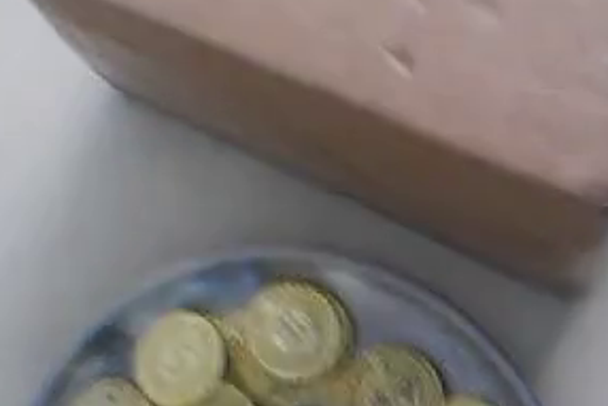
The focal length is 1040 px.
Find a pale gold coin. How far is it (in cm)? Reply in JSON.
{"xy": [181, 353], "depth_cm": 38.0}
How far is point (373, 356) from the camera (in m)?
0.368
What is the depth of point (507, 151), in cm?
27.4
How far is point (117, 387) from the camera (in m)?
0.382
